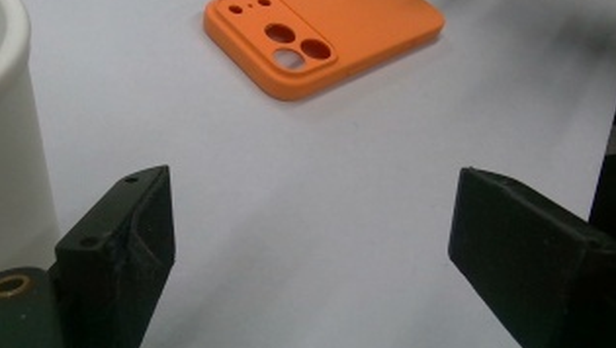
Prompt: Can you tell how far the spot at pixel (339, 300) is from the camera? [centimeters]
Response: Roughly 16.0 cm.

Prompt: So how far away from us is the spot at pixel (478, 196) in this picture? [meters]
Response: Roughly 0.095 m.

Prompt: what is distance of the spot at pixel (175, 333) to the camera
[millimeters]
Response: Roughly 134 mm.

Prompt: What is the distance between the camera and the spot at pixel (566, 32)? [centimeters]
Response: Roughly 35.5 cm.

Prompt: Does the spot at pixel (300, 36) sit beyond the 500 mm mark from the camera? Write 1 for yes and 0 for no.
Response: 0

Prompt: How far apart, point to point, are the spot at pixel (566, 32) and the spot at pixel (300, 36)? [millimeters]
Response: Roughly 244 mm.

